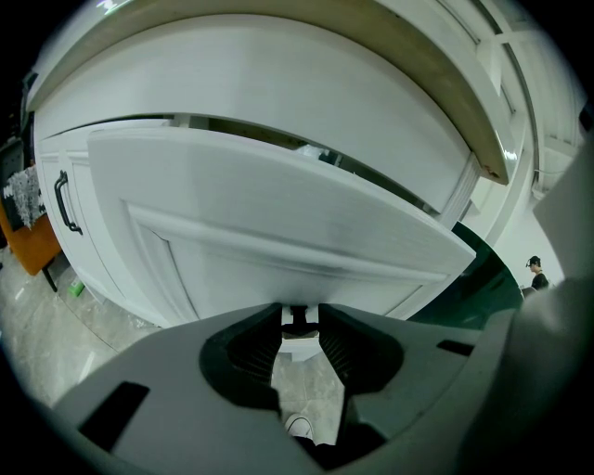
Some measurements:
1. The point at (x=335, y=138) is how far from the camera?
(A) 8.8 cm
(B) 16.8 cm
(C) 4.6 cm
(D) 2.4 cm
A
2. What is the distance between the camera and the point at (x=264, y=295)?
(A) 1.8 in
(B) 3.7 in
B
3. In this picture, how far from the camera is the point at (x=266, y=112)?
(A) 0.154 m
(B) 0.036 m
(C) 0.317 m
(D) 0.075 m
D
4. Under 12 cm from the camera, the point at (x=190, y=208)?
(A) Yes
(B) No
A
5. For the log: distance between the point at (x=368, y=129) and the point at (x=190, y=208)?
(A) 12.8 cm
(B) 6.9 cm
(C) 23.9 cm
A
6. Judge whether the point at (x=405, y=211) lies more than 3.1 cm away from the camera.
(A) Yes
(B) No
A
